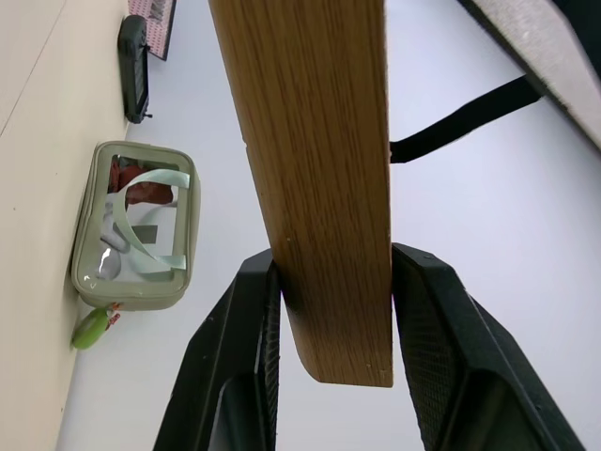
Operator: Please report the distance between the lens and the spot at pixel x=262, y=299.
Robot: ~7.0 cm
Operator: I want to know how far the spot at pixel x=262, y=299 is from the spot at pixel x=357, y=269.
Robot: ~2.5 cm
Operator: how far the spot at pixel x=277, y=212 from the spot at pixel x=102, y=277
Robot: ~45.4 cm
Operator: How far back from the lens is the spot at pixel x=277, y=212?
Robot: ~7.9 cm
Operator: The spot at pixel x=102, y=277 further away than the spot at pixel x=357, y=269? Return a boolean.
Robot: true
